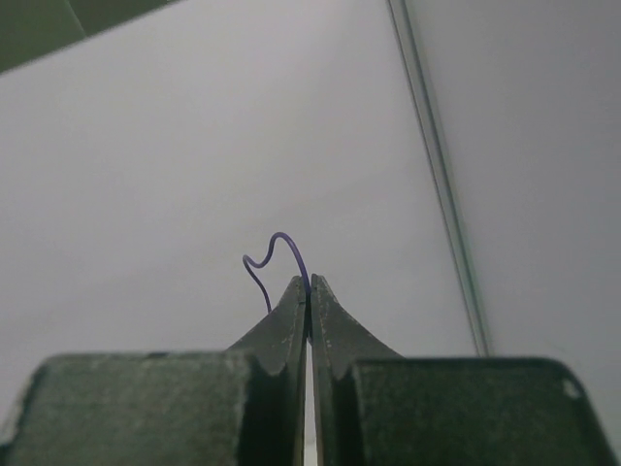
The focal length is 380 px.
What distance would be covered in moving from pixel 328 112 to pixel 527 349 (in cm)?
53.4

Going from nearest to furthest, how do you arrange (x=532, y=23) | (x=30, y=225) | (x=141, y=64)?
(x=532, y=23) < (x=141, y=64) < (x=30, y=225)

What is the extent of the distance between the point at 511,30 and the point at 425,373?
0.46 m

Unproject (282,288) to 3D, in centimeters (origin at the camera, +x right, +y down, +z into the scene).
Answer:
(-5.7, 10.0, 74.7)

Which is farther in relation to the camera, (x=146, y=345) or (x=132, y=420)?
(x=146, y=345)

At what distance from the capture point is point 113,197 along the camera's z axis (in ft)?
2.12

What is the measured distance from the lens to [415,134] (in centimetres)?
67.9

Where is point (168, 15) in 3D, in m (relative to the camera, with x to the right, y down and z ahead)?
(-0.217, -0.337, 0.566)

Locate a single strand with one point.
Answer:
(284, 238)

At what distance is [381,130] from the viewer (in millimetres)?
670

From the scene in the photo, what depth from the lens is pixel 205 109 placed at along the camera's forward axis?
0.62 meters

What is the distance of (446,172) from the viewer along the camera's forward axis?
693 millimetres

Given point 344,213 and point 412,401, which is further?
point 344,213

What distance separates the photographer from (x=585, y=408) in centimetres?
3.1

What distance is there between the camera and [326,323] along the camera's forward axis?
95mm

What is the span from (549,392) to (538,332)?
664 mm

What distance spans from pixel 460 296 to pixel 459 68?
47.6cm

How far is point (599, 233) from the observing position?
37.7cm
